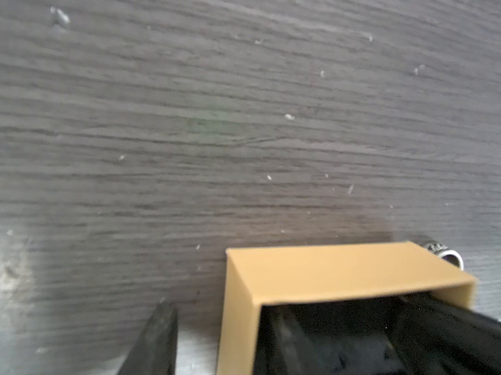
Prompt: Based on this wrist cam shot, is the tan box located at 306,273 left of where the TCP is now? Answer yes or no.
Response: no

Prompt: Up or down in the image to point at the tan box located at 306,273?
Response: up

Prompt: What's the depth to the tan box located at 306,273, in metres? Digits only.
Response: 0.09

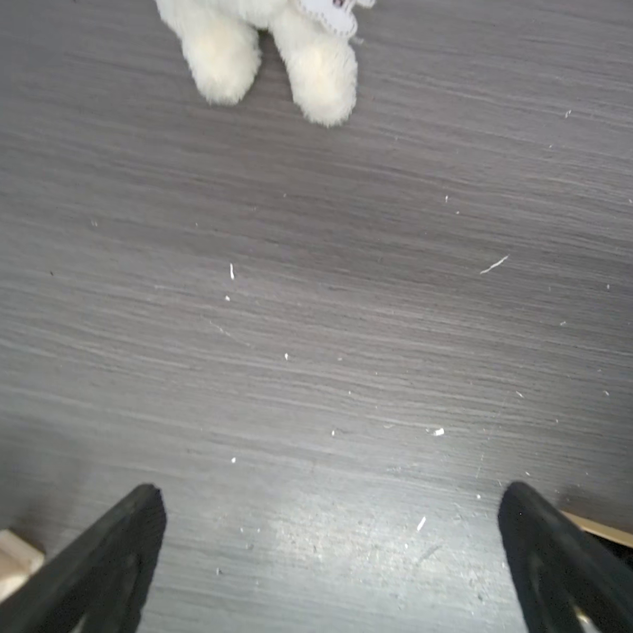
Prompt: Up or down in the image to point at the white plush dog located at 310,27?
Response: up

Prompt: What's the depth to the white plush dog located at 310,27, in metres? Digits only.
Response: 0.21

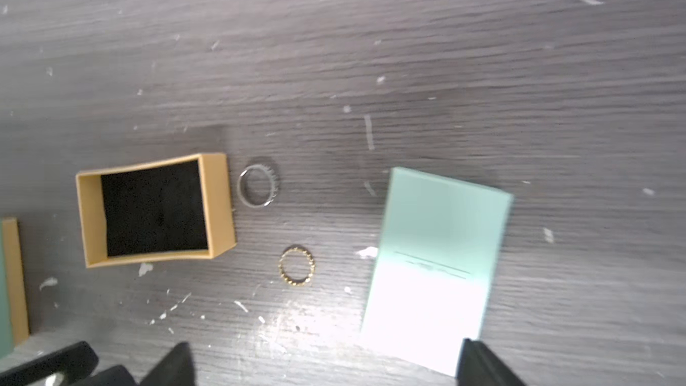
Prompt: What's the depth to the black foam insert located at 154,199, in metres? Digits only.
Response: 0.20

